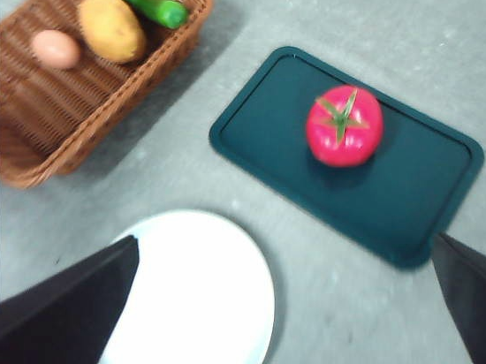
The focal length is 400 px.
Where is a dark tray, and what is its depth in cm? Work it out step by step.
Location: (411, 196)
Endpoints: (244, 85), (453, 215)
Size in the image = √((453 − 244)² + (215 − 85)²) = 246 px
Actual size ≈ 26.5 cm
Depth = focal length × actual size ÷ size in the image = 400 × 26.5 ÷ 246 = 43.1 cm
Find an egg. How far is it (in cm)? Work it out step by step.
Location: (56, 49)
Endpoints: (51, 66), (59, 31)
Size in the image = √((59 − 51)² + (66 − 31)²) = 36 px
Actual size ≈ 4.1 cm
Depth = focal length × actual size ÷ size in the image = 400 × 4.1 ÷ 36 = 45.6 cm
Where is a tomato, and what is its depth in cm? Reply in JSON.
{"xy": [344, 125], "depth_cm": 37.1}
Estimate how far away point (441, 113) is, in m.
0.44
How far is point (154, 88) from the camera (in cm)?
47.9
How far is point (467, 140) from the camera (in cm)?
42.2
